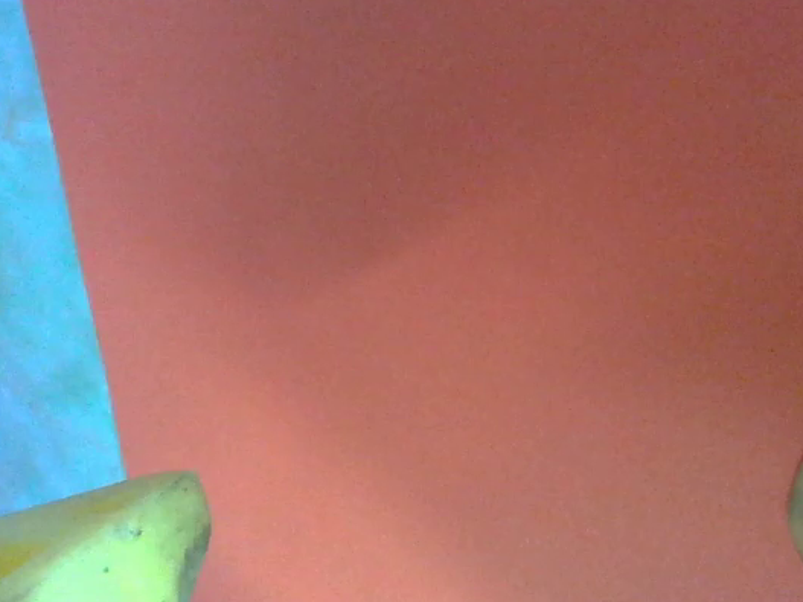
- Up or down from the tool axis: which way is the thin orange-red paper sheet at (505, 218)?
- up
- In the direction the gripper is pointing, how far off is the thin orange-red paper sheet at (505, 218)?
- 23 mm
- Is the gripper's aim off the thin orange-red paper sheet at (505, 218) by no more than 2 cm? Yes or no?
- no
